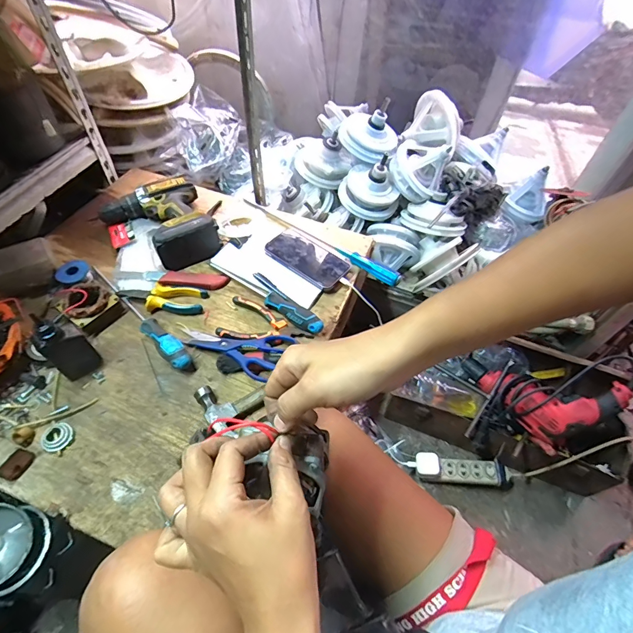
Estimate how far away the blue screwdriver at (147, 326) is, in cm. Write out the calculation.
Opposite edges: (91, 269), (194, 372)
Real span across the line of sight ≈ 24.4 cm
Span in pixels = √((194 − 91)² + (372 − 269)²) = 146 px
Focal length ≈ 390 px
Distance from the camera = focal length × real span / span in pixels = 390 × 24.4 / 146 = 65.2 cm
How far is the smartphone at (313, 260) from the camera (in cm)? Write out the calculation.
Opposite edges: (273, 237), (340, 279)
Real span across the line of sight ≈ 15.3 cm
Span in pixels = √((340 − 273)² + (279 − 237)²) = 79 px
Distance from the camera = focal length × real span / span in pixels = 390 × 15.3 / 79 = 75.5 cm
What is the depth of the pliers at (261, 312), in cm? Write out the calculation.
Opposite edges: (217, 327), (287, 327)
Real span across the line of sight ≈ 11.8 cm
Span in pixels = 287 − 217 = 70 px
Distance from the camera = focal length × real span / span in pixels = 390 × 11.8 / 70 = 65.7 cm
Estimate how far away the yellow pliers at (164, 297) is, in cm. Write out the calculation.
Opposite edges: (118, 293), (202, 305)
Real span across the line of sight ≈ 14.9 cm
Span in pixels = √((202 − 118)² + (305 − 293)²) = 85 px
Distance from the camera = focal length × real span / span in pixels = 390 × 14.9 / 85 = 68.4 cm
